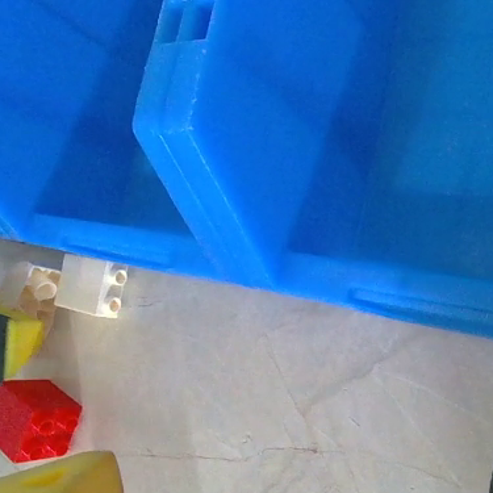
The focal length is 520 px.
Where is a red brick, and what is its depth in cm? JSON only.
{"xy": [32, 420], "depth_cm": 27.6}
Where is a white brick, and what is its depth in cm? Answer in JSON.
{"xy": [91, 287], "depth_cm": 29.0}
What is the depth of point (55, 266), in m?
0.33
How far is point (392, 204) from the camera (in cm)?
22.1
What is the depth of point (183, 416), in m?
0.26
